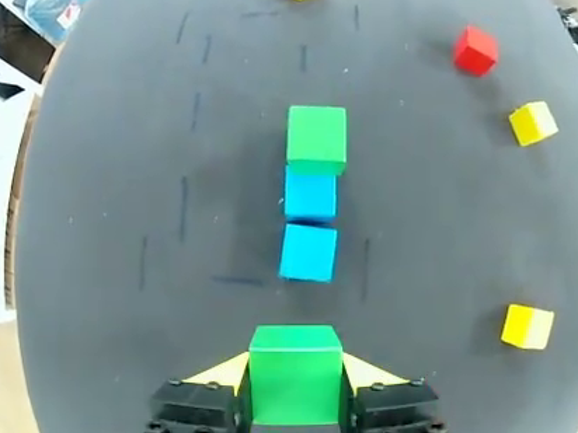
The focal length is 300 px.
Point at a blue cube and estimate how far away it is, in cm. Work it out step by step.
Position in the image: (307, 245)
Opposite edges: (305, 279), (311, 226)
Span in the image = √((311 - 305)² + (279 - 226)²) = 53 px
True span ≈ 3.1 cm
Distance from the camera = focal length × true span / span in the image = 300 × 3.1 / 53 = 17.5 cm
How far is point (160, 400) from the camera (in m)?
0.067
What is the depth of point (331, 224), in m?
0.200
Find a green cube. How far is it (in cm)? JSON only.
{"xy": [317, 128], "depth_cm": 14.3}
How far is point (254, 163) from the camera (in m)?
0.203
